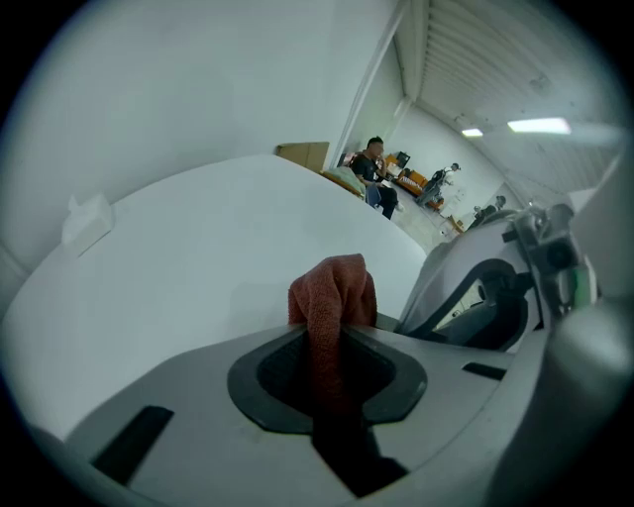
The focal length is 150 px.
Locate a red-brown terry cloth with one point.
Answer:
(332, 292)

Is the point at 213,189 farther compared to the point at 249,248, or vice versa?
the point at 213,189

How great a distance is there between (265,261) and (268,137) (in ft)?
2.217

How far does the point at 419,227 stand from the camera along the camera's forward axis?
9.187ft

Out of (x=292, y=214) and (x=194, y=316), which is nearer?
(x=194, y=316)

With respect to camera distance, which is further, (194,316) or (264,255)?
(264,255)

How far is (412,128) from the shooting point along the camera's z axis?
3.042 m

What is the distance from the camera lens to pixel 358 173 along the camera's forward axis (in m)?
1.802

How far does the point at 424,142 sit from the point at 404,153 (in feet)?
2.350

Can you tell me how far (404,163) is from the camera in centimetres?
362.2

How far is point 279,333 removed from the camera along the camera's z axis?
3.60 inches

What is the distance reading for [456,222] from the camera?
3.495 m

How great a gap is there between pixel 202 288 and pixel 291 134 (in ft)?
2.825

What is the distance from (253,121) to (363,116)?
201.1cm

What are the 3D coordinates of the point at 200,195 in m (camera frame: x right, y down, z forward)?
(-0.240, -0.113, 0.243)

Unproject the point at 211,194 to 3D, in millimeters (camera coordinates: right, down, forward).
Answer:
(-220, -116, 253)

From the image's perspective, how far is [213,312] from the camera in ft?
0.469

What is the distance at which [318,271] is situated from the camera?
0.386ft
